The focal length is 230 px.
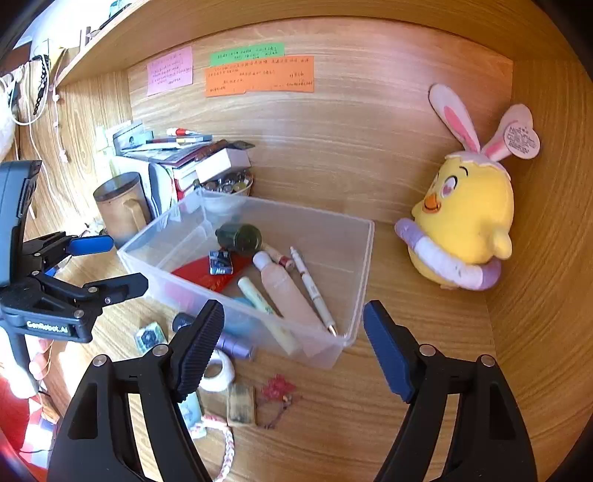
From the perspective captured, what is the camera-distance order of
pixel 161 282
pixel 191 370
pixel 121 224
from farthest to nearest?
pixel 121 224 > pixel 161 282 > pixel 191 370

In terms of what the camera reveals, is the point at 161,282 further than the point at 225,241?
No

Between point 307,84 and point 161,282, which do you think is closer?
point 161,282

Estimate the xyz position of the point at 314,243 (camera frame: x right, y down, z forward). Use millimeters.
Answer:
(29, -5, 306)

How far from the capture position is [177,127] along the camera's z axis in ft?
1.338

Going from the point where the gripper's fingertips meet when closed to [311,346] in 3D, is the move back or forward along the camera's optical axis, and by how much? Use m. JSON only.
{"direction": "forward", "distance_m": 0.037}

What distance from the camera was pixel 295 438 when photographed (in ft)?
0.468

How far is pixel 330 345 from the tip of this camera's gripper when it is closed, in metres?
0.051

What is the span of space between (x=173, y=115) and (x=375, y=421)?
0.603 m

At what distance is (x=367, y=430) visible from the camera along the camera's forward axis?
14.4 centimetres

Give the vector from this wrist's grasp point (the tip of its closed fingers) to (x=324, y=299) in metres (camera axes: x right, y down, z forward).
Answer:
(0.037, 0.025, 0.132)

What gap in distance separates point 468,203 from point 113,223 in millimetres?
484

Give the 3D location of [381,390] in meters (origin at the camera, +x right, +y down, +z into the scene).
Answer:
(0.084, 0.136, 0.174)

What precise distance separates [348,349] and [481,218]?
0.198 metres

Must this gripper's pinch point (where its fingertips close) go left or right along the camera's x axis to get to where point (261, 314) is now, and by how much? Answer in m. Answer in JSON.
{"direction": "left", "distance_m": 0.024}

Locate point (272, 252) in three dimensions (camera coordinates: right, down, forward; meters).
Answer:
(-0.027, 0.008, 0.300)

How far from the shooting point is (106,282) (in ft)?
0.393

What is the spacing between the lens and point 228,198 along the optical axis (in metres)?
0.311

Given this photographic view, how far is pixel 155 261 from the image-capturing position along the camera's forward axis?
264 millimetres

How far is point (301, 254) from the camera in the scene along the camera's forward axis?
319 mm

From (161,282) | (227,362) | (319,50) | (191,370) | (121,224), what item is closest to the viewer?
(191,370)

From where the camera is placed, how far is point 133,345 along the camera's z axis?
0.199 meters

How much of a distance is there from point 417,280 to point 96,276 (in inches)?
19.69

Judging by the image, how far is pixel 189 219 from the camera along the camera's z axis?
0.316m

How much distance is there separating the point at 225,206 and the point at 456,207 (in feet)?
0.997

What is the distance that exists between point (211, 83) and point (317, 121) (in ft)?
0.711

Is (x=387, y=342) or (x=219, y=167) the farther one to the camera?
(x=219, y=167)
